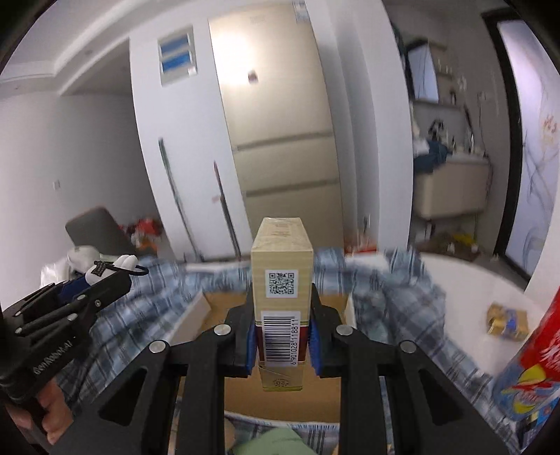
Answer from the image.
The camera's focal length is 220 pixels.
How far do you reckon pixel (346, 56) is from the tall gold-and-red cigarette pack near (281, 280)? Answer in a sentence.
That's roughly 160 centimeters.
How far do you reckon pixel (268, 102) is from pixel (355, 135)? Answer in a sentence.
That's roughly 77 centimeters.
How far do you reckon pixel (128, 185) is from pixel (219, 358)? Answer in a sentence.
That's roughly 341 centimeters.
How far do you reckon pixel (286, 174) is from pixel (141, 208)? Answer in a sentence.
That's roughly 279 centimeters.
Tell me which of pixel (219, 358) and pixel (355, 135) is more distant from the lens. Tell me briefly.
Probably pixel (355, 135).
